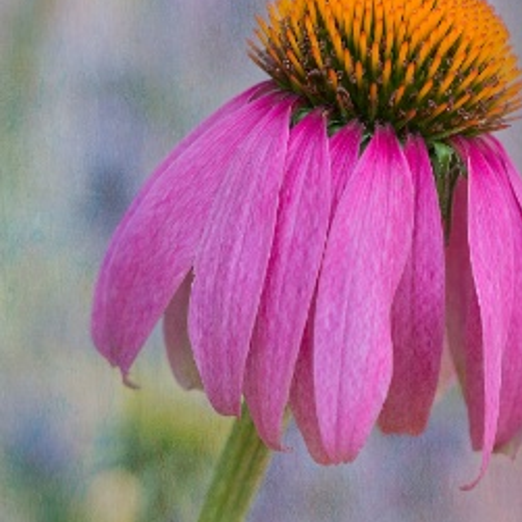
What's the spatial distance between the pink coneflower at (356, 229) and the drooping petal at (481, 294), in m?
I'd say 0.017m.
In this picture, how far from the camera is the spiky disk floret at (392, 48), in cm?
Around 23.4cm.
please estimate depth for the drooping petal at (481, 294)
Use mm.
Its depth is about 231mm.
